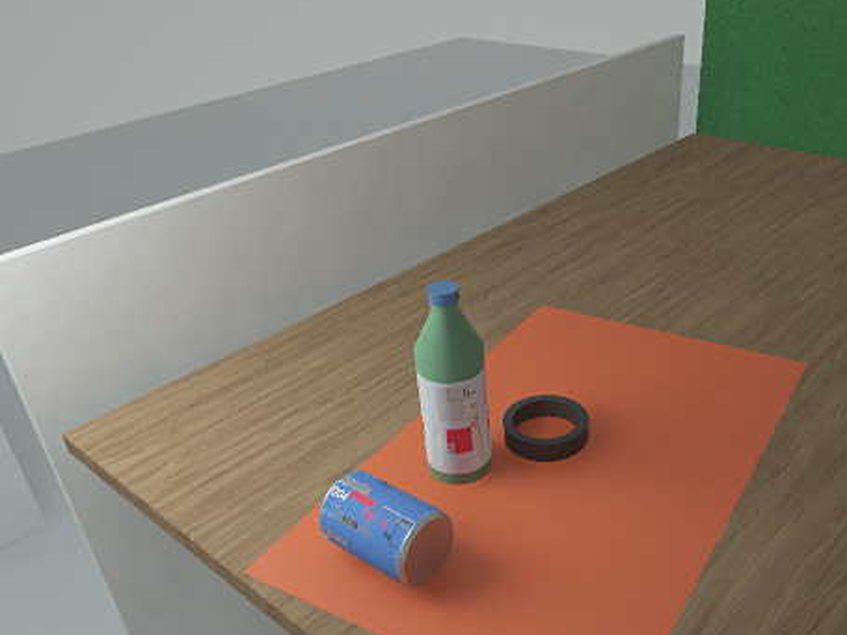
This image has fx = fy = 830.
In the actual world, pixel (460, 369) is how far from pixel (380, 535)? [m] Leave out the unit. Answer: 0.178
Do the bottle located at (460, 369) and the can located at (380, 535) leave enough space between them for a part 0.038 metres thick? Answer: yep
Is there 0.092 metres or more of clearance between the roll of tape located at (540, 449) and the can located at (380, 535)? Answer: yep
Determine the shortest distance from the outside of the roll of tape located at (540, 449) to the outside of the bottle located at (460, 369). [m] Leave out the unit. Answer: 0.024
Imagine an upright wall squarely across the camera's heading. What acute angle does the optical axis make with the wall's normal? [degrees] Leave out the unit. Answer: 28
